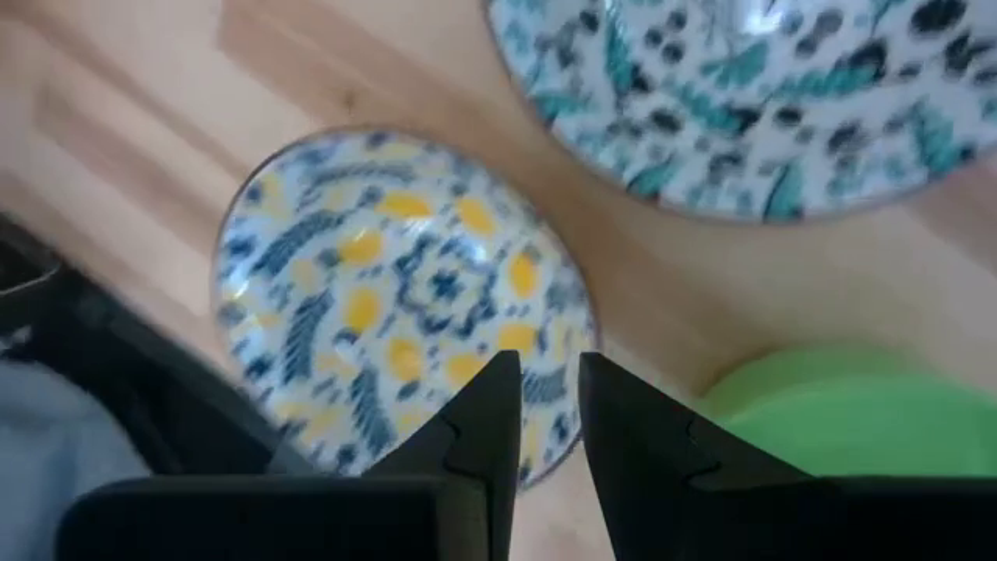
To slide the green bowl at <824, 424> away from the centre of the photo, which side of it should I push, left or right? left
Suppose a robot must pull the green bowl at <824, 424>, not push it, so it ends up further off-centre in the image. Which side of the green bowl at <824, 424> should the gripper hold, left or right? right
Of the right or left border of the picture, which does the teal-patterned bowl at <748, 94> sit nearer to? right
Suppose two grippers wait at opposite side edges of the image. Which one, left or right, has the shorter reach to the teal-patterned bowl at <748, 94>? right
